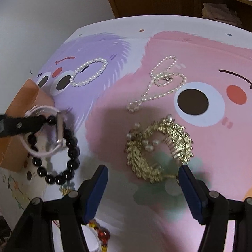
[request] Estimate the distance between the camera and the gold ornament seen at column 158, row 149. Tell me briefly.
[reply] Roughly 14.4 cm from the viewpoint.
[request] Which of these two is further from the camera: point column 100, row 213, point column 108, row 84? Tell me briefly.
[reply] Probably point column 108, row 84.
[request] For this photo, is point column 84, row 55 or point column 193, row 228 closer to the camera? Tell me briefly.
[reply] Point column 193, row 228.
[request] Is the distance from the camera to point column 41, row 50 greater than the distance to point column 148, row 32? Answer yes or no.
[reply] Yes
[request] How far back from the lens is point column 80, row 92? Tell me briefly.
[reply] Approximately 22.2 cm.
